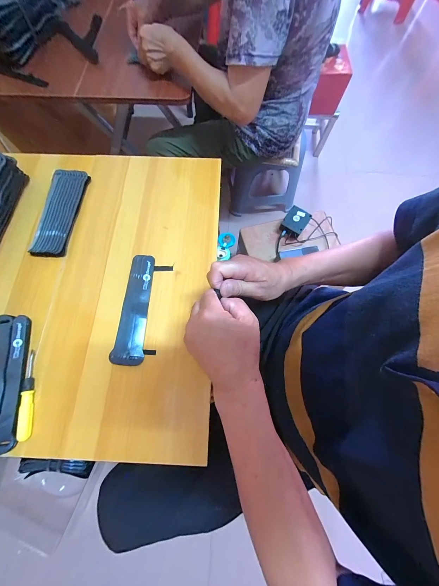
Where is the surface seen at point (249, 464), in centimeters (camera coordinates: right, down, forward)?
(3.1, 17.6, 22.5)

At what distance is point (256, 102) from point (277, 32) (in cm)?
10.2

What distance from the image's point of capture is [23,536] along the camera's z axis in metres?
0.665

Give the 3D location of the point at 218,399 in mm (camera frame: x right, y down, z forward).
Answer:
(-1, 116, 240)

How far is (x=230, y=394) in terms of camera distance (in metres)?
0.234

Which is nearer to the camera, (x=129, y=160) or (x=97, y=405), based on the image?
(x=97, y=405)

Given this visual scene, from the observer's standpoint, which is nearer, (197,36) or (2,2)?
(2,2)

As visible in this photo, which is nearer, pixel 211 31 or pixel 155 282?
pixel 155 282

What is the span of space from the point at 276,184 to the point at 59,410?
1132mm

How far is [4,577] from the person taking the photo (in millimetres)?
699

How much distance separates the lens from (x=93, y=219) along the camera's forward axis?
47.6 cm

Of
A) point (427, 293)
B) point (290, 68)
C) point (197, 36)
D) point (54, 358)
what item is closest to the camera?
point (427, 293)

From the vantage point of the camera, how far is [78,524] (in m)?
0.859

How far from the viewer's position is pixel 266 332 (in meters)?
0.435

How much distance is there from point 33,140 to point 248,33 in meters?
0.720

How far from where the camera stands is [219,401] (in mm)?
240

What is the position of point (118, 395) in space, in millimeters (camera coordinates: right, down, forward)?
(-160, 162, 348)

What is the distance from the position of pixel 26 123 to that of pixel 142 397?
2.859 feet

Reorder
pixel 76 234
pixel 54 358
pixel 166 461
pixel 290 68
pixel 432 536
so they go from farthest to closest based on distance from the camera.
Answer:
pixel 290 68 > pixel 76 234 > pixel 54 358 > pixel 166 461 > pixel 432 536

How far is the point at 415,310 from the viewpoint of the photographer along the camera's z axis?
201 mm

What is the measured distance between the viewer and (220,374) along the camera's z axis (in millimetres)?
240

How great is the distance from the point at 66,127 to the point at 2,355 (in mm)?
705

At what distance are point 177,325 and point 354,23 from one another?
2.633 metres
